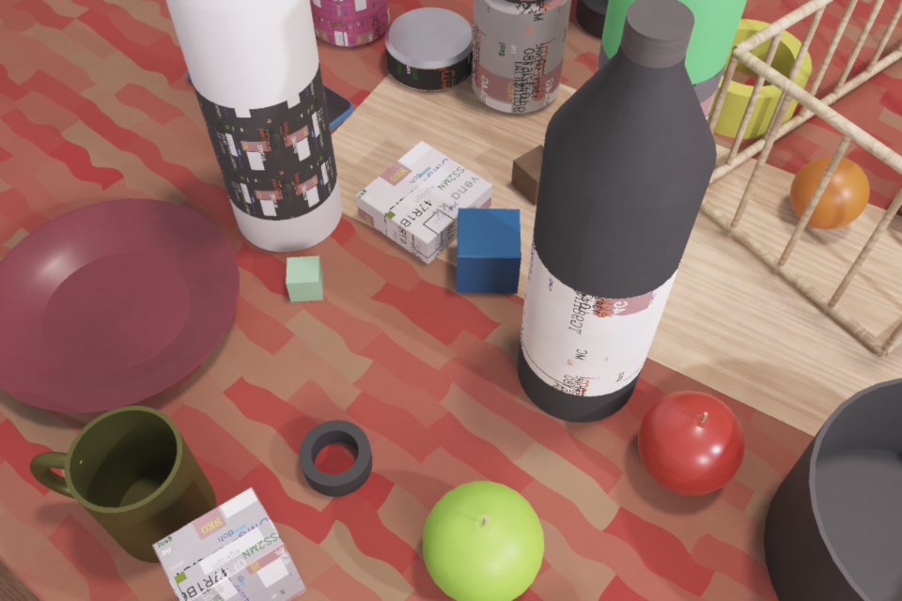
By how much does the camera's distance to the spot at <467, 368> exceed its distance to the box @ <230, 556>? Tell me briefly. Around 170 millimetres, I think.
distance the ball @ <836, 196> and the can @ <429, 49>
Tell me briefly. Roughly 369 millimetres.
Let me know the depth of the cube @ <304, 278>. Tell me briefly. Depth: 656 millimetres.
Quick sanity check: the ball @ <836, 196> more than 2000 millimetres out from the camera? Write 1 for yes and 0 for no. 0
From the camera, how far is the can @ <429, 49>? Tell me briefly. It's 787 millimetres away.
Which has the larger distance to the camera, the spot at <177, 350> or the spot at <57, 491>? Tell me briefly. That would be the spot at <177, 350>.
